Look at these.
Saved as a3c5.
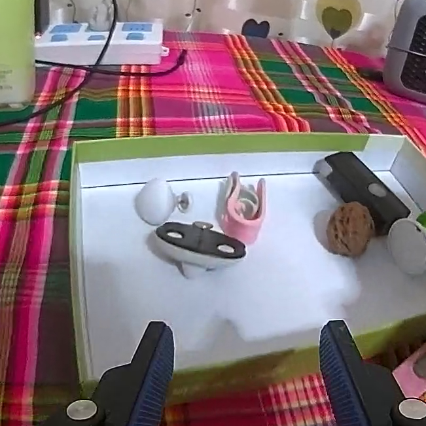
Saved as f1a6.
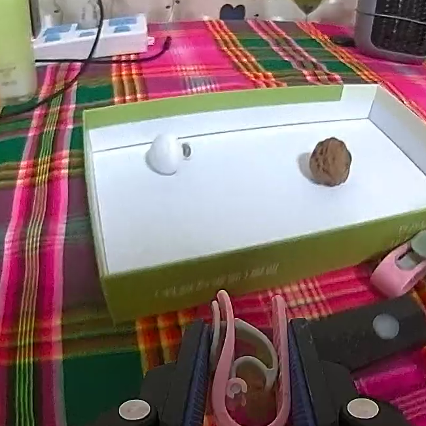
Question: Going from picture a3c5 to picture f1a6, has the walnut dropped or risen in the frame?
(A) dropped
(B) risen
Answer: B

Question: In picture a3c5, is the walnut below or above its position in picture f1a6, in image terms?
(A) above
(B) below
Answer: B

